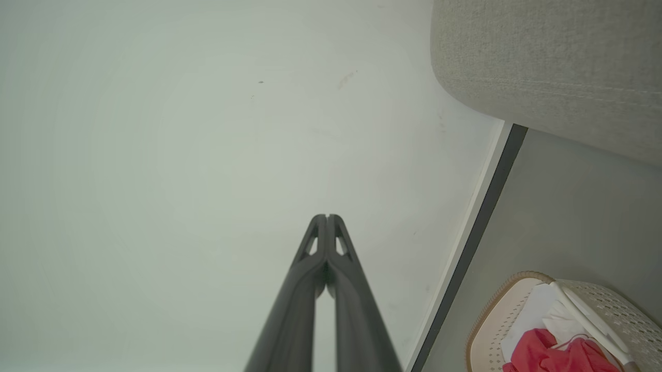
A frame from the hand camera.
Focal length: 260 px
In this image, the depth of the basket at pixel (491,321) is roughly 17.9 in.
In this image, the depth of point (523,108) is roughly 9.1 in.
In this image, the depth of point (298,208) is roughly 24.3 in.
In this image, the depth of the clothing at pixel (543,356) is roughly 14.1 in.
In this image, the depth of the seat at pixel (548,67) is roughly 6.9 in.
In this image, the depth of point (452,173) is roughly 23.4 in.
